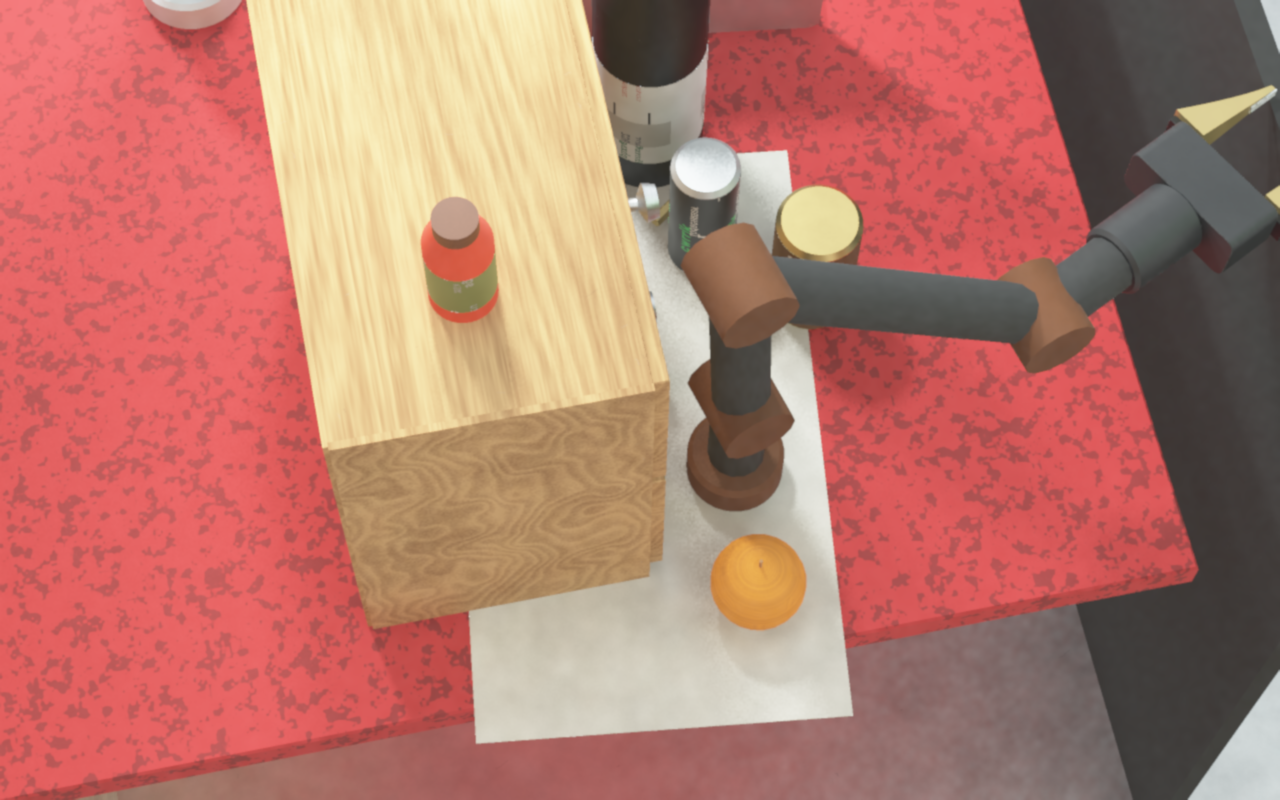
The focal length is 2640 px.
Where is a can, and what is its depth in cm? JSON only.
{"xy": [701, 193], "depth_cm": 196.9}
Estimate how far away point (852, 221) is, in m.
1.97
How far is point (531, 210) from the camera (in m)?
1.73
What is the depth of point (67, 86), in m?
2.16
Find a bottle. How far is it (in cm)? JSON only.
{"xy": [459, 261], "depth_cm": 163.0}
